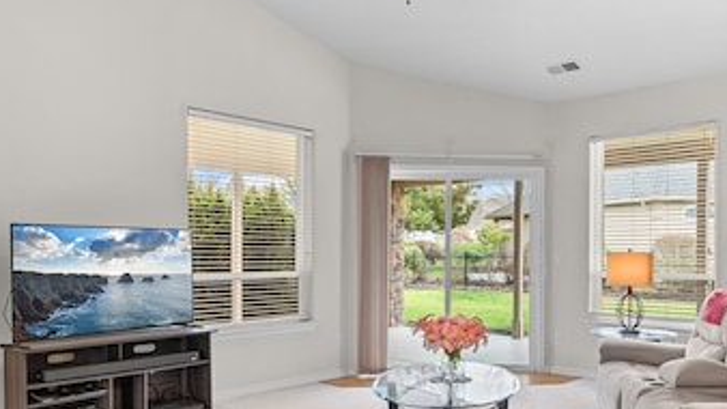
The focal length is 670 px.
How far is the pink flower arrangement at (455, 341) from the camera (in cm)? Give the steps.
Edge pixels: (415, 334), (487, 331)
Actual size ≈ 38.1 cm
Size in pixels = √((487 − 415)² + (334 − 331)²) = 72 px
Depth = focal length × actual size ÷ size in pixels = 670 × 38.1 ÷ 72 = 354.5 cm
